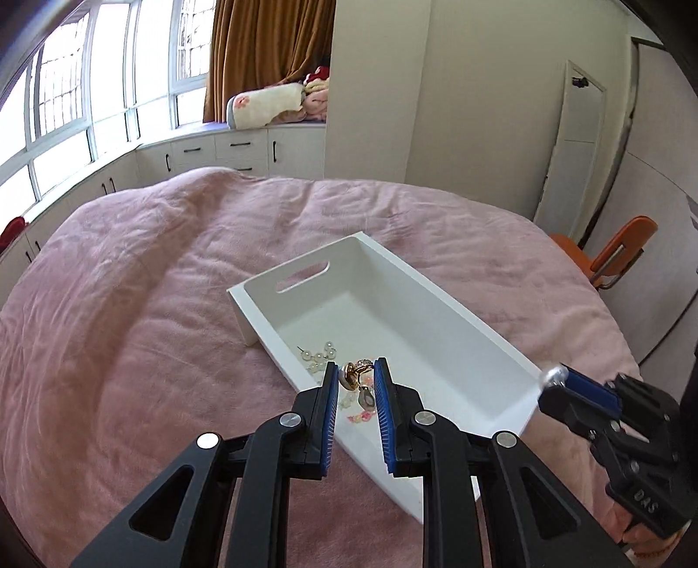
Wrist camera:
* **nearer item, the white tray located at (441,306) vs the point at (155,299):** the white tray located at (441,306)
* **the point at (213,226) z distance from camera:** 19 in
